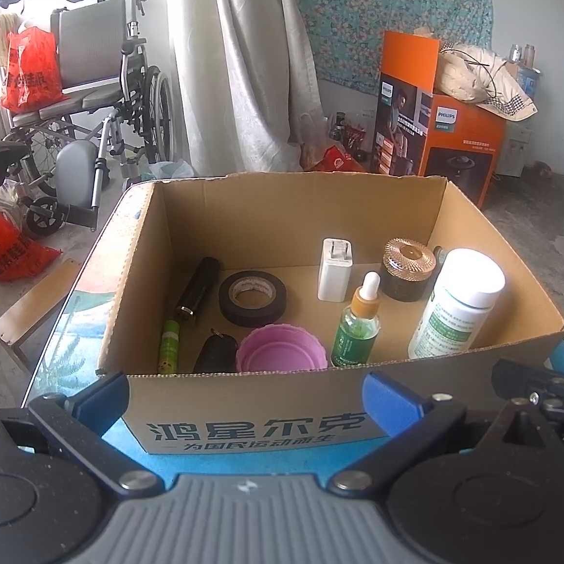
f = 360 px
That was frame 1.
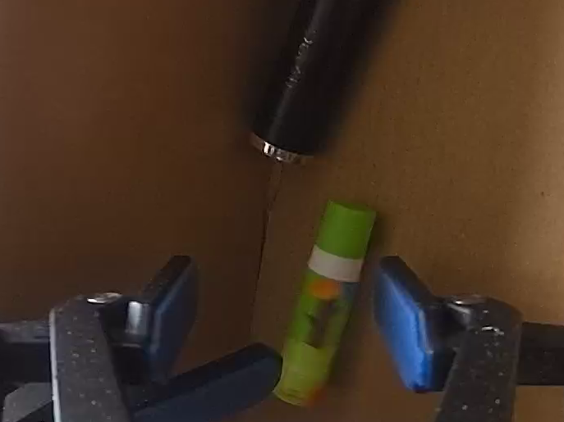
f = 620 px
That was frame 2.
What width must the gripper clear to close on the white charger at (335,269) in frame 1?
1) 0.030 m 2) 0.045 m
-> 1) 0.030 m
